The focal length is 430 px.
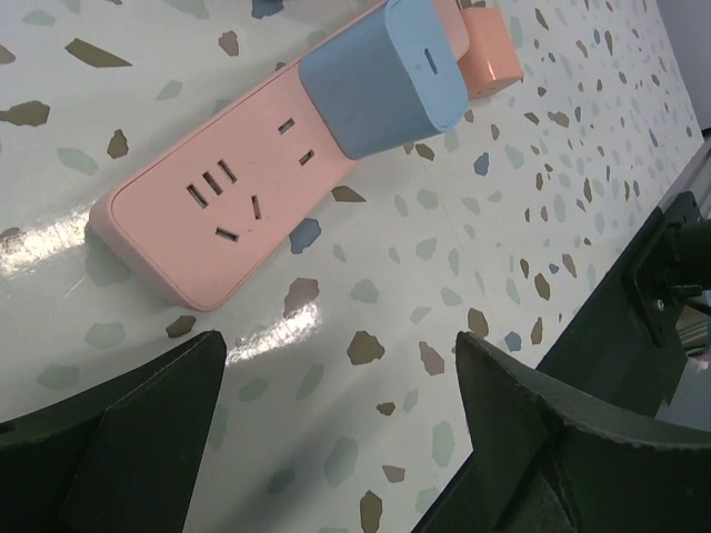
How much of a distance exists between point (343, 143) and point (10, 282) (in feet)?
0.374

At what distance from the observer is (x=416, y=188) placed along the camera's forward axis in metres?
0.225

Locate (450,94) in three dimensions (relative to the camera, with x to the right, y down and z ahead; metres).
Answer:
(0.029, -0.057, 0.140)

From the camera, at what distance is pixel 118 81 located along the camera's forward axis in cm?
14.7

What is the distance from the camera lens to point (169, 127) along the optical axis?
155mm

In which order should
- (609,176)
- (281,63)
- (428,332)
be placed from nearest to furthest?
(281,63)
(428,332)
(609,176)

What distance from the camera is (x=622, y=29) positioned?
17.24 inches

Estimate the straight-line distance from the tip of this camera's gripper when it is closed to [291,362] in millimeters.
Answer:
31

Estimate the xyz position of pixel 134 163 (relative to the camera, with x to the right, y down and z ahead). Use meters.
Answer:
(-0.078, -0.036, 0.146)

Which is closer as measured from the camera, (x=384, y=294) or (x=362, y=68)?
(x=362, y=68)

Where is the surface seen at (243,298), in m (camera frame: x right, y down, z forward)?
(-0.044, 0.010, 0.162)

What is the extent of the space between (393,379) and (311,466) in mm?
53

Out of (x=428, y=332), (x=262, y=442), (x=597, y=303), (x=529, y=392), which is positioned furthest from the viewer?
(x=597, y=303)

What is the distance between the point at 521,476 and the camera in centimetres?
9.1

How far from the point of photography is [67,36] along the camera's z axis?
140mm

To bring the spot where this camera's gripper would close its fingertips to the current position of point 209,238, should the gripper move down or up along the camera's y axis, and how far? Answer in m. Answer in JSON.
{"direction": "up", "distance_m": 0.034}

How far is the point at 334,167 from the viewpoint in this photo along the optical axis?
0.534 ft

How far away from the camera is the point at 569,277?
301 mm

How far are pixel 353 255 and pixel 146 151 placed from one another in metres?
0.092

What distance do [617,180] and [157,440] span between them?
1.321 feet

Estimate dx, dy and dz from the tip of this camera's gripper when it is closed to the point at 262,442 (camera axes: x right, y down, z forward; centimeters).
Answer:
(-2.8, 3.9, 0.9)

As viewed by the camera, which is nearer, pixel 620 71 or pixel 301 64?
pixel 301 64

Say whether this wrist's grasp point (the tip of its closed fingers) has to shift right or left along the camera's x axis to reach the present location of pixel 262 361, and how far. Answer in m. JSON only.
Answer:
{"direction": "left", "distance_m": 0.029}

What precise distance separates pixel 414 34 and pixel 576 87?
288mm

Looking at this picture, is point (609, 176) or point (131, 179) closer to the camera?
point (131, 179)

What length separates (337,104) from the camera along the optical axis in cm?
15.1

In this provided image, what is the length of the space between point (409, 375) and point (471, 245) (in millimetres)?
85
